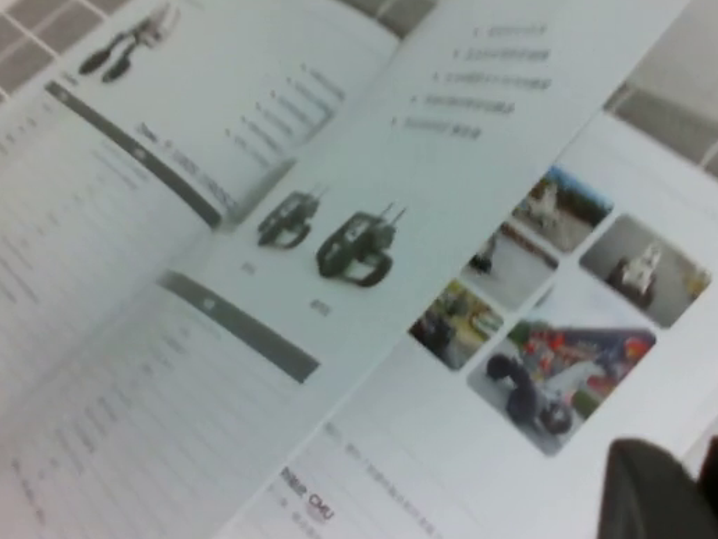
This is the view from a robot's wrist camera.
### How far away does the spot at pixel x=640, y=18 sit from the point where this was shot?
I'd estimate 11.2 inches.

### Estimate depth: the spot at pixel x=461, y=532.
Approximately 11.1 inches.

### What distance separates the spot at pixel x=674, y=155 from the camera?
13.6 inches or so.

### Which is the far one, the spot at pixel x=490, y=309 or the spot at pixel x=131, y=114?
My answer is the spot at pixel x=131, y=114.

